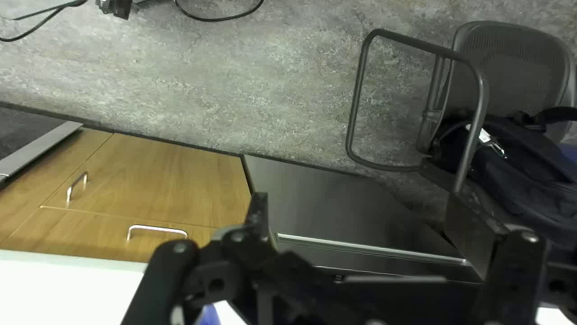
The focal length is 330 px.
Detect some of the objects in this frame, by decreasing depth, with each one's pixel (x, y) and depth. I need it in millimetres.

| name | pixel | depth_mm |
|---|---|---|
| gray chair | [531, 71] | 1065 |
| black backpack | [514, 162] | 892 |
| wooden cabinet | [128, 176] | 871 |
| wooden cabinet | [25, 191] | 676 |
| wooden cabinet | [49, 230] | 583 |

